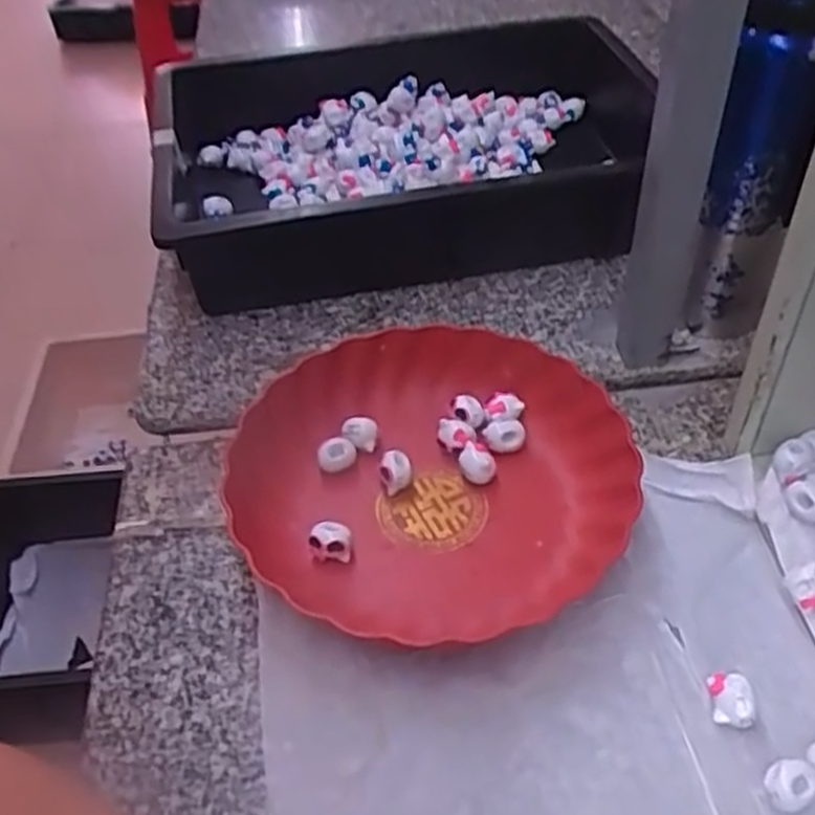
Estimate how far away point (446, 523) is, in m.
0.50
